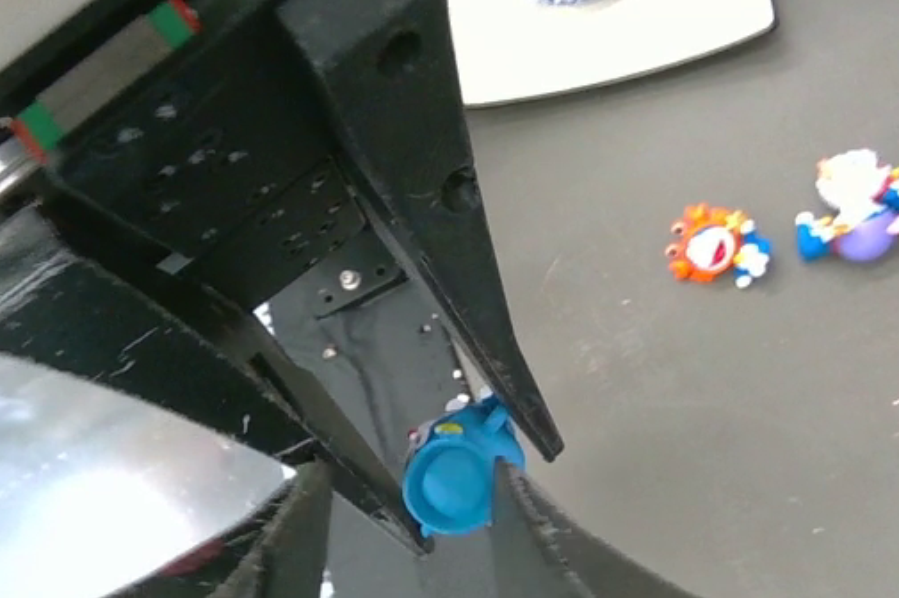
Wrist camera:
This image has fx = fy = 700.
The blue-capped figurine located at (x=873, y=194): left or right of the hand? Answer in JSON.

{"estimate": "right"}

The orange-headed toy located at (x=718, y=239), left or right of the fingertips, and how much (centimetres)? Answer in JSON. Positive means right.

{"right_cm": 15.6}

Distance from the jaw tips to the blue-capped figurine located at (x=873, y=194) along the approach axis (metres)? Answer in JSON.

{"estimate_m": 0.212}

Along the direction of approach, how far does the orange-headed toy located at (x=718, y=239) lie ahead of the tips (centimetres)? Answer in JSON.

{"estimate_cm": 20.9}

